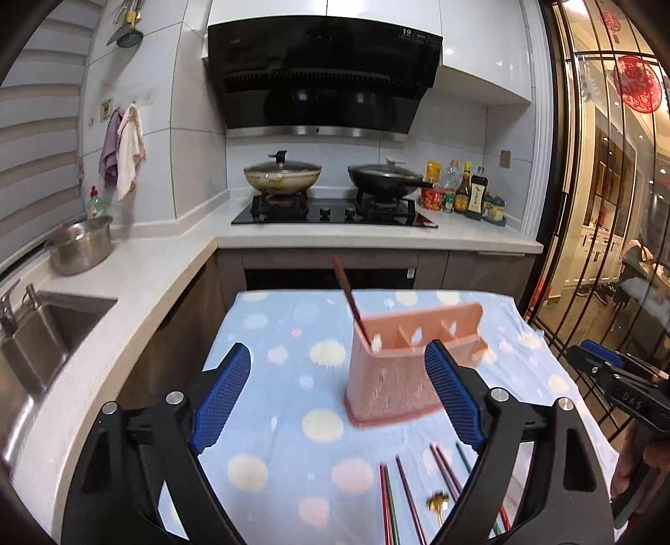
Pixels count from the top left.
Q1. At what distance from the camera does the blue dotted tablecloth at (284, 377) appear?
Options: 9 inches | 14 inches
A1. 14 inches

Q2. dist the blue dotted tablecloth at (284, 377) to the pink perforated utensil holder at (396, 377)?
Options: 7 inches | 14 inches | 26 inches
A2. 7 inches

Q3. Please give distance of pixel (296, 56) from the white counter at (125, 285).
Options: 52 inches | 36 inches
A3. 36 inches

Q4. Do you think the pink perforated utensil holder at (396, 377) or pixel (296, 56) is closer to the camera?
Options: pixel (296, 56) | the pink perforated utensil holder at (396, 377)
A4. the pink perforated utensil holder at (396, 377)

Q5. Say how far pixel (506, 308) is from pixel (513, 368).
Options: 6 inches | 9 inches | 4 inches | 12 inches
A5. 9 inches

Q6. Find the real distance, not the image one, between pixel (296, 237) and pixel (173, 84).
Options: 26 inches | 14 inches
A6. 26 inches

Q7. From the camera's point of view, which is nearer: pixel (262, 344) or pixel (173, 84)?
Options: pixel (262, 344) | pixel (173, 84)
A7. pixel (262, 344)

